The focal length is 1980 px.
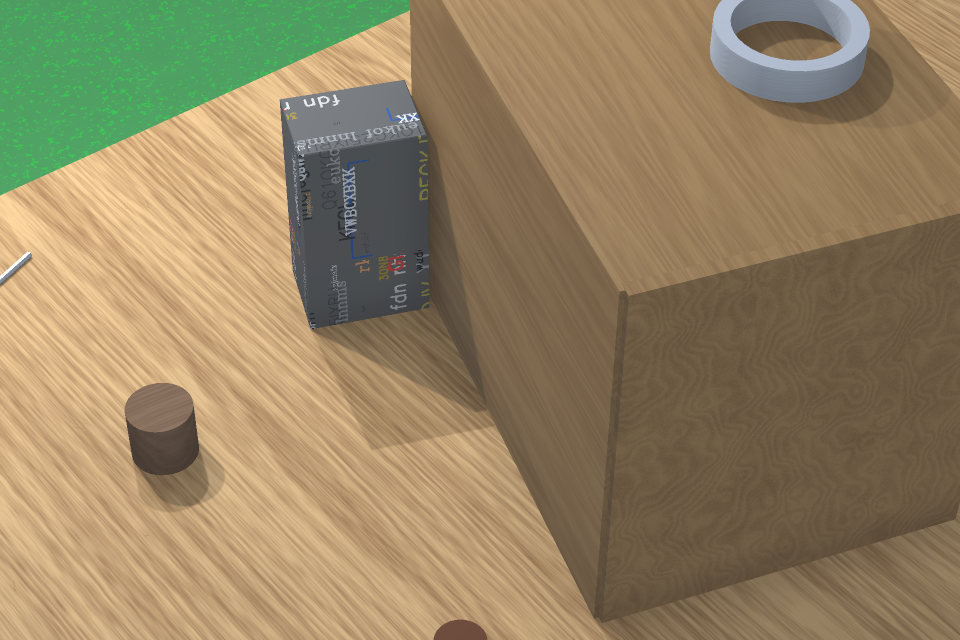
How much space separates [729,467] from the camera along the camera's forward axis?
123.5 centimetres

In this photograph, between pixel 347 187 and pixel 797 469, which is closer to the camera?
pixel 797 469

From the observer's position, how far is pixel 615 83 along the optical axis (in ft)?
4.057

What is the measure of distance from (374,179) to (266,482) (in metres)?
0.228

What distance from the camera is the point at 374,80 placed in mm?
1722

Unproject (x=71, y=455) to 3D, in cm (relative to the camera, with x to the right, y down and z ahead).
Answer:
(-28.9, 9.6, 140.3)

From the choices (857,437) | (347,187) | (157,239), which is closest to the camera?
(857,437)

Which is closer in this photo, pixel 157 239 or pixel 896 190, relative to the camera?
pixel 896 190

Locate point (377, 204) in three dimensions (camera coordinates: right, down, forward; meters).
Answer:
(-0.074, -0.083, 1.429)

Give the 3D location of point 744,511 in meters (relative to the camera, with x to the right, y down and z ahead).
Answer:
(0.170, 0.123, 1.272)

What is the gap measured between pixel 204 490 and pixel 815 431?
1.404ft

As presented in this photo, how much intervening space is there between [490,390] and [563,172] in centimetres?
28.4

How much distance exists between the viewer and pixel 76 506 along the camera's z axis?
136.8 cm

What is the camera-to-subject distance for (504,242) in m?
1.294

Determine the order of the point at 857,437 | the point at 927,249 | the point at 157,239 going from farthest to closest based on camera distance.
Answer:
1. the point at 157,239
2. the point at 857,437
3. the point at 927,249

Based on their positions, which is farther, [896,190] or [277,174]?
[277,174]

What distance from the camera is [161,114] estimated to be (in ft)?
10.252

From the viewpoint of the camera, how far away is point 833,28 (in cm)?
127.0

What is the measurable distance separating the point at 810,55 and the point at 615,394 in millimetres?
269

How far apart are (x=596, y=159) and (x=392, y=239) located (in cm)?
30.7

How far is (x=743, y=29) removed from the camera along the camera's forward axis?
127.9 centimetres

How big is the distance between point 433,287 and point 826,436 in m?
0.375

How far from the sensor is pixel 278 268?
60.87 inches
